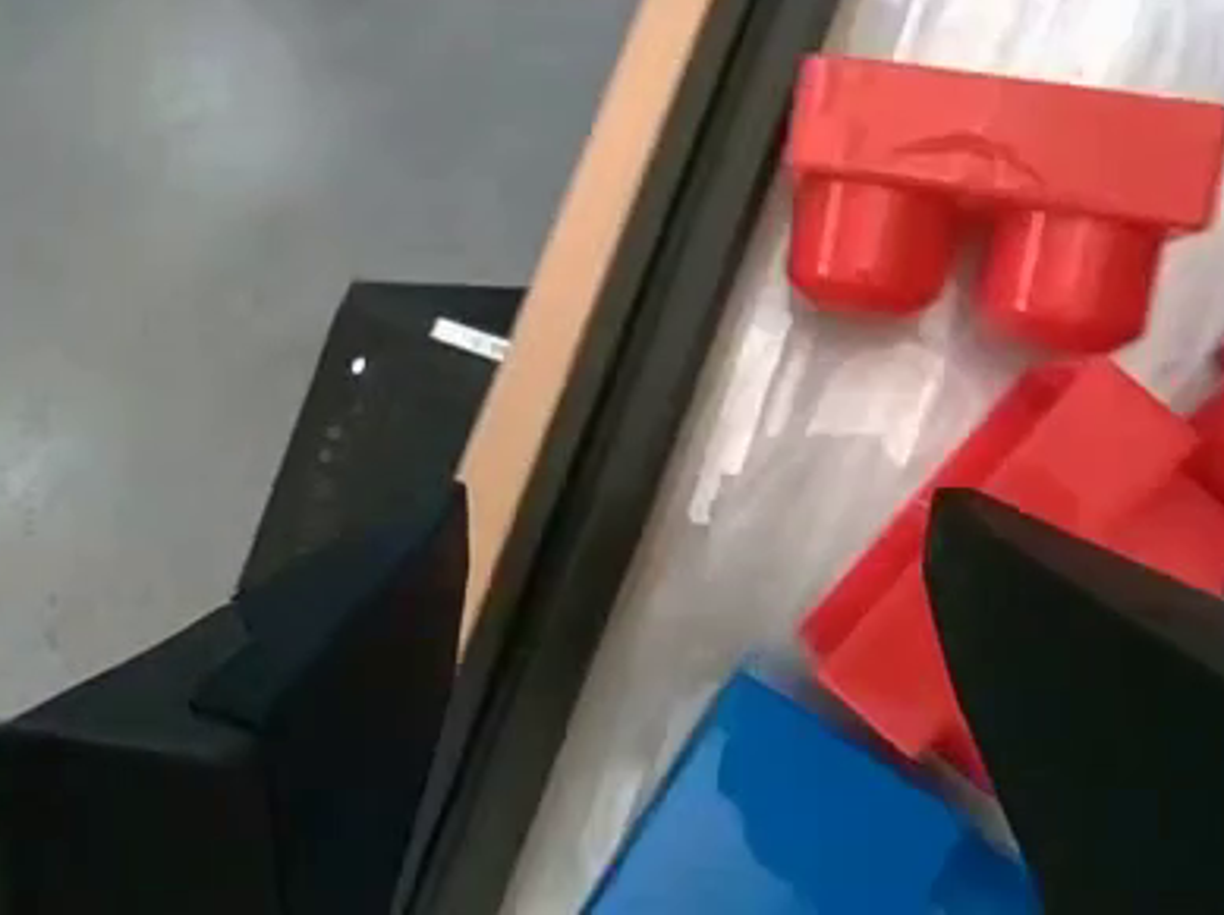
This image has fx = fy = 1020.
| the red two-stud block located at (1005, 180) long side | 0.060 meters. |
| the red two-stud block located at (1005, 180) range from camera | 0.159 meters. |
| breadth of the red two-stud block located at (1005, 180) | 0.038 meters. |
